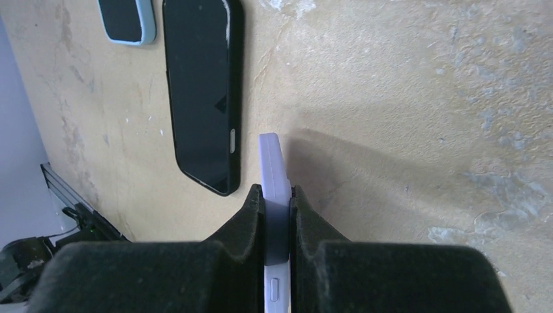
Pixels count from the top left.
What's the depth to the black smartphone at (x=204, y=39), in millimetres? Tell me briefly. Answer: The black smartphone at (x=204, y=39) lies at roughly 190 mm from the camera.
